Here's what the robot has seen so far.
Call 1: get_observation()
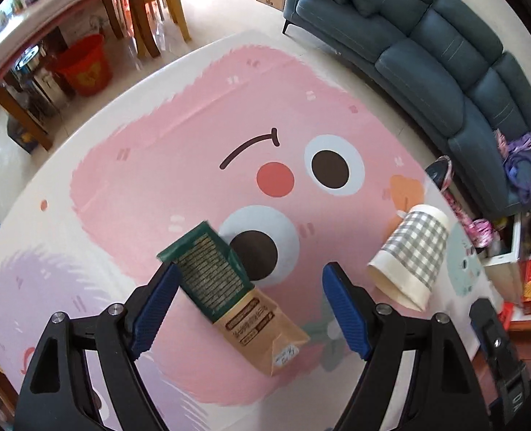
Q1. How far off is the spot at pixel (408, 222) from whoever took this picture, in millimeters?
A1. 168 mm

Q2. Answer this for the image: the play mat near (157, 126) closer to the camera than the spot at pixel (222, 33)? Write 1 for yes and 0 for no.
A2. 1

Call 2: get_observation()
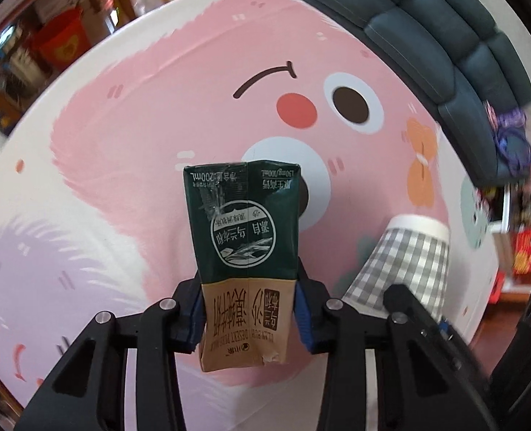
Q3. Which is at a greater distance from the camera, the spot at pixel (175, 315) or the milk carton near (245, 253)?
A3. the milk carton near (245, 253)

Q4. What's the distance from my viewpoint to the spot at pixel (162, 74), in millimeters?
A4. 139 mm

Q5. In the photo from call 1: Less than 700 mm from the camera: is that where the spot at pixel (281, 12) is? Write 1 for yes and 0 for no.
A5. 0

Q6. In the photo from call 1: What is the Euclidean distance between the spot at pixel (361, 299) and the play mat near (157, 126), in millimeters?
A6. 207 mm

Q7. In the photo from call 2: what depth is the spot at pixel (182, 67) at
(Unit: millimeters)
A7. 143 mm

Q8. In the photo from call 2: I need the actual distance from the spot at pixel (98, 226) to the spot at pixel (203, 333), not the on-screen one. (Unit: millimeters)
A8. 100 mm

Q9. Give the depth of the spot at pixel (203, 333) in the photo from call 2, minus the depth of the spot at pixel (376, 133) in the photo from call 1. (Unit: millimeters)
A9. -128 mm

